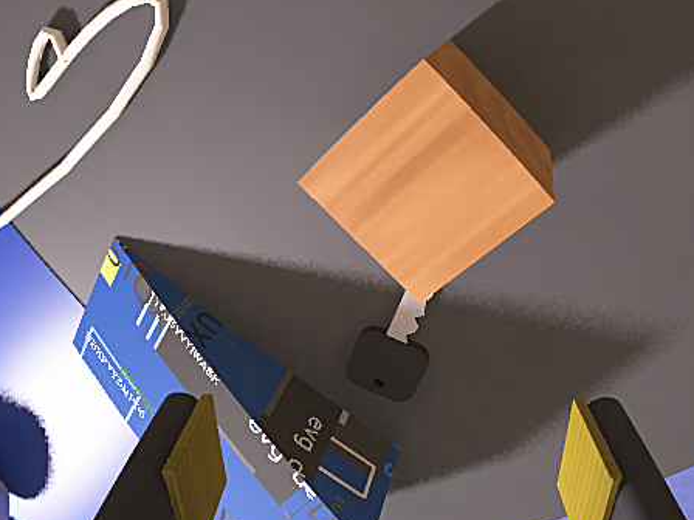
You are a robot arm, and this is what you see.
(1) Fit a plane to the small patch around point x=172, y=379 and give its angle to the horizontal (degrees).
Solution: 21
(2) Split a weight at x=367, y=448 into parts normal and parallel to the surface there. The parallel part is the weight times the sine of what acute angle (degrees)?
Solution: 90
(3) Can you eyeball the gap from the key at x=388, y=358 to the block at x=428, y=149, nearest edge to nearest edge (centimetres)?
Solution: 1.4
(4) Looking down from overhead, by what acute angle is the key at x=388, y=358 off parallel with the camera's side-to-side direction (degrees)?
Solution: 72
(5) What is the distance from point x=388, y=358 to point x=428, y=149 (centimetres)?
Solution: 9.4
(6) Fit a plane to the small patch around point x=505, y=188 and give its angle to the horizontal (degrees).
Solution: 0
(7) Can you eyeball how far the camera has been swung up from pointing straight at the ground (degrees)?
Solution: 32
